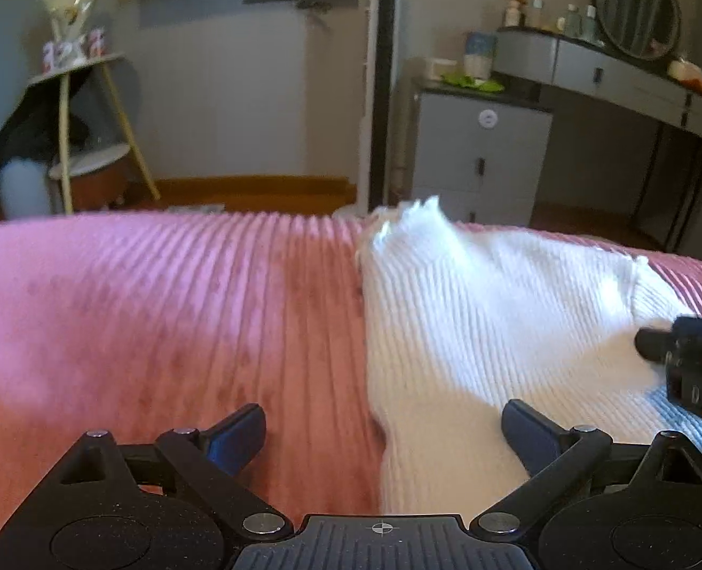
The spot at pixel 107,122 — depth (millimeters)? 1433 mm
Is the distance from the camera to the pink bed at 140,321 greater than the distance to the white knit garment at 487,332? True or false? true
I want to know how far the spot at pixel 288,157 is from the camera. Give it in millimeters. 1593 mm
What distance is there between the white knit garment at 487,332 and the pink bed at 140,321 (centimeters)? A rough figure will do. 19 cm
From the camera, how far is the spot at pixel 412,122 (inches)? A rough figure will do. 45 in
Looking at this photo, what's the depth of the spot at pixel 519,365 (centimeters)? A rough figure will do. 16 cm
